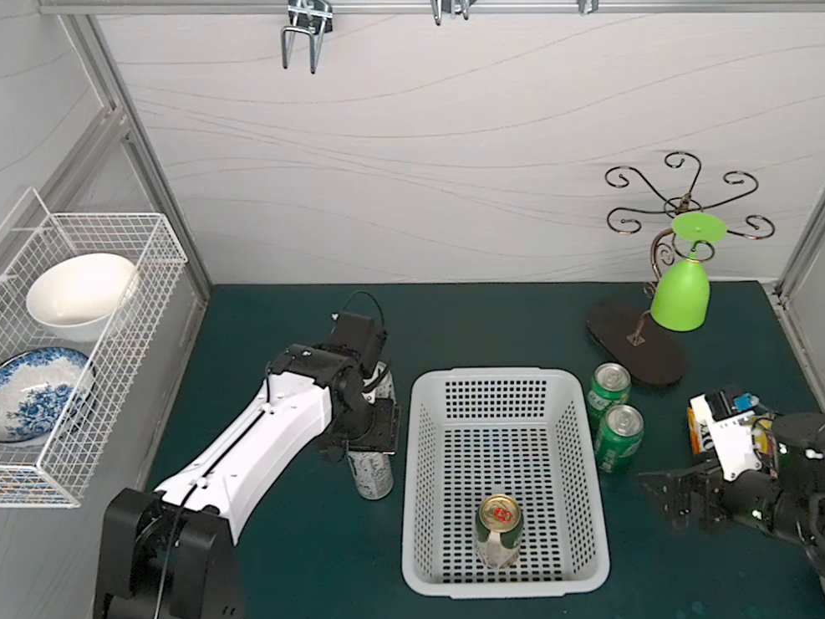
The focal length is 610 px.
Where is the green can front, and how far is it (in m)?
(622, 427), 0.910 m
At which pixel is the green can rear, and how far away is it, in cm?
(611, 384), 96.1 cm
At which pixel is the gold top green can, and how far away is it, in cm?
(500, 519), 80.8 cm
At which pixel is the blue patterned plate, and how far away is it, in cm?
(22, 396), 66.2 cm
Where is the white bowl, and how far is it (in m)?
(79, 283), 0.730 m
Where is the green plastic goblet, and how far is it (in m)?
(680, 303), 0.940 m
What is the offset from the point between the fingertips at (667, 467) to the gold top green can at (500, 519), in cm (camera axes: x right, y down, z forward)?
-19.6, 8.5, 7.8
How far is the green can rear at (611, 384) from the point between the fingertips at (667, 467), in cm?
24.6
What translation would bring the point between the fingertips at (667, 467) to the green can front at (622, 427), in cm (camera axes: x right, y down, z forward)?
-1.0, -2.4, 18.1
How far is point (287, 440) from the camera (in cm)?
55.6
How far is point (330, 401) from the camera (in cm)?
61.0
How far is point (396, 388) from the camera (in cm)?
96.0
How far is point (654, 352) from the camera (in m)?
1.13
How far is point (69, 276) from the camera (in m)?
0.72
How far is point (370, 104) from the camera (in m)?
0.98
